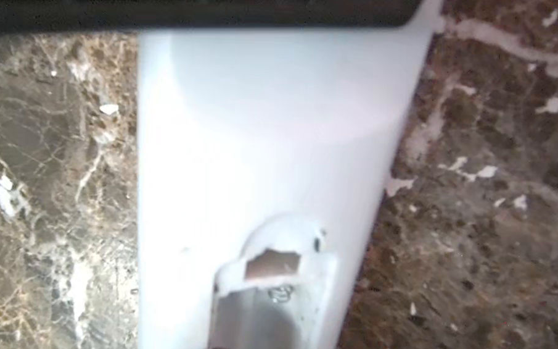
Work out how far the surface at column 190, row 212 is from the camera's viewpoint.
1: 18.7 cm
2: 6.8 cm
3: 11.3 cm
4: 4.1 cm
=> 2
Work out how far the surface at column 493, row 52 is from the camera's viewpoint.
1: 13.9 cm
2: 29.9 cm
3: 6.4 cm
4: 64.4 cm
=> 1
Work out how far the surface at column 254, row 223 is from the camera's viewpoint.
1: 4.5 cm
2: 7.3 cm
=> 2
